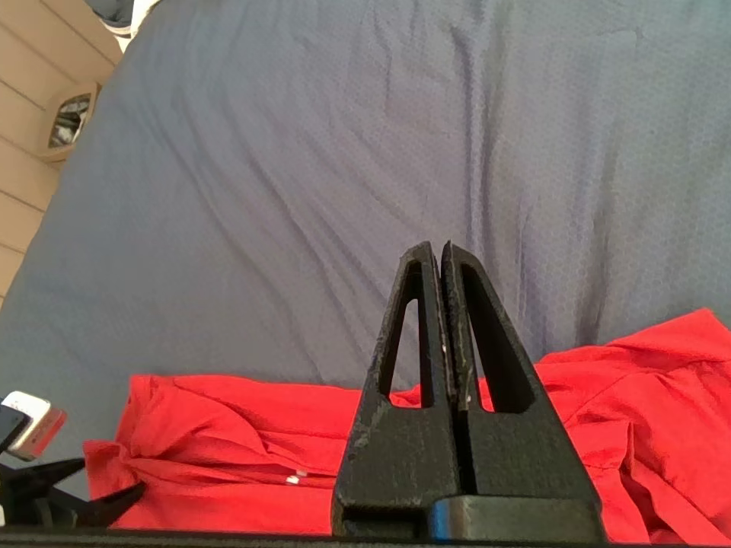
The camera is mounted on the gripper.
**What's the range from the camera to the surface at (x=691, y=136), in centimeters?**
42.6

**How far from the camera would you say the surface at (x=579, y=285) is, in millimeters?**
405

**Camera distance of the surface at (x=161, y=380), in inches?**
20.4

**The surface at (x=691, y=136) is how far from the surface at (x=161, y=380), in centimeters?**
56.3

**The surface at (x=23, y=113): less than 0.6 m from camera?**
nope

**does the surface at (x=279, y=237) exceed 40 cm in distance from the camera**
yep

